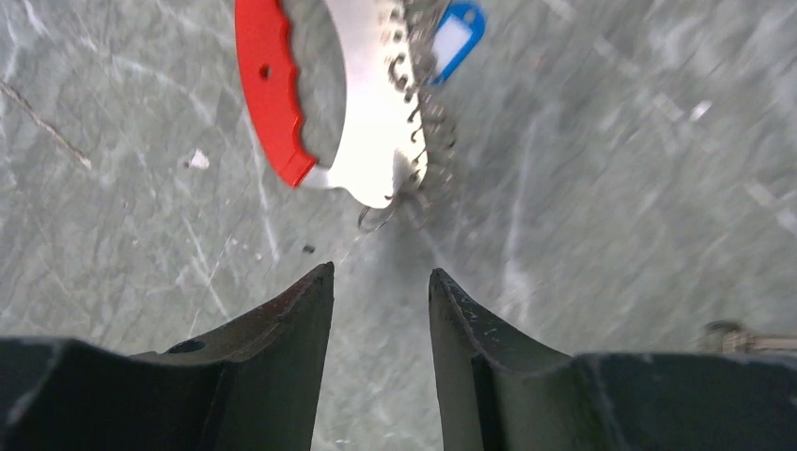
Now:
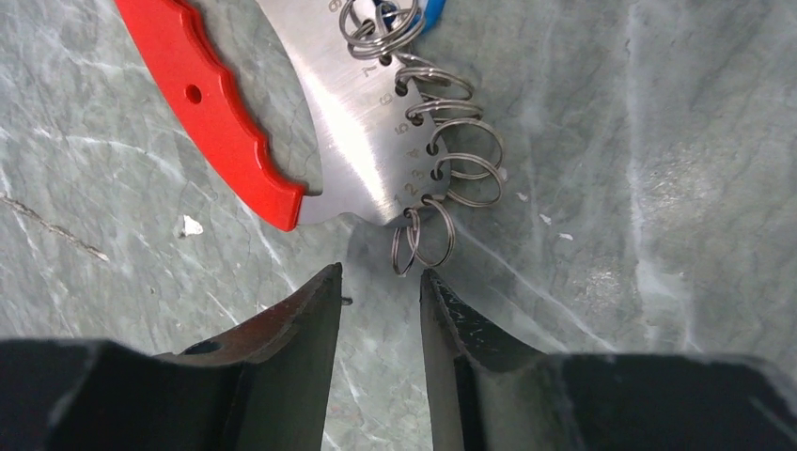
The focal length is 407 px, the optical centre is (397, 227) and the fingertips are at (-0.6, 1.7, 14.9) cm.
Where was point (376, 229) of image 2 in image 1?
[356, 202]
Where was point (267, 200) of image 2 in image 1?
[285, 160]
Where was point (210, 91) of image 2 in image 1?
[279, 75]
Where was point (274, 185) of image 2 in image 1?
[297, 152]
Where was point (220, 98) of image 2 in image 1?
[284, 82]
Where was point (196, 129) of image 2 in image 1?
[254, 94]
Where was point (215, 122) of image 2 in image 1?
[270, 95]
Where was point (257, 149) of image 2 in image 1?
[295, 124]
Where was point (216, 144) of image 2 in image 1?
[262, 109]
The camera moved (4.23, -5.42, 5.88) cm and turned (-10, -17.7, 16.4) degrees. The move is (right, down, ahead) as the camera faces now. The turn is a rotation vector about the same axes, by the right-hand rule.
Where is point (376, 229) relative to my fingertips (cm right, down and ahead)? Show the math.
Match in image 1: (356, 202)
Lens distortion: small
Corrected for the turn = (356, 202) rotated by (10, 17.7, -16.4) degrees = (466, 124)
Disparity in y = 124 - 229 = -105 px
Pixels from centre = 124 - 227 = -103 px
Depth = (focal length * move down - pixels from centre * move ahead) / disparity = (407 * (-5.42) - (-103) * 5.88) / (-105) = (-2205.94 - (-605.64)) / (-105) = -1600.3 / (-105) = 15.2 cm
Right of the camera = (x - centre x) * depth / focal length = (376 - 397) * 15.2 / 407 = -0.8 cm
Down from the camera = (y - centre y) * depth / focal length = (229 - 227) * 15.2 / 407 = 0.1 cm
Offset = (right, down, depth) - fingertips = (-0.8, 0.1, 15.2) - (-0.6, 1.7, 14.9) = (-0.2, -1.6, 0.3) cm
Between the fingers? maybe
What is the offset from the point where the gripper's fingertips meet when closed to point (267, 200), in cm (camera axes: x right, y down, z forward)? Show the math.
Match in image 1: (285, 160)
Lens distortion: small
Corrected for the turn = (285, 160) rotated by (10, 17.7, -16.4) degrees = (386, 106)
Disparity in x = 386 - 267 = 119 px
Pixels from centre = 386 - 397 = -11 px
Depth = (focal length * move right - pixels from centre * move ahead) / disparity = (407 * 4.23 - (-11) * 5.88) / 119 = (1721.61 - (-64.68)) / 119 = 1786.29 / 119 = 15.0 cm
Right of the camera = (x - centre x) * depth / focal length = (267 - 397) * 15.0 / 407 = -4.8 cm
Down from the camera = (y - centre y) * depth / focal length = (200 - 227) * 15.0 / 407 = -1.0 cm
Offset = (right, down, depth) - fingertips = (-4.8, -1.0, 15.0) - (-0.6, 1.7, 14.9) = (-4.2, -2.7, 0.1) cm
Between the fingers? no
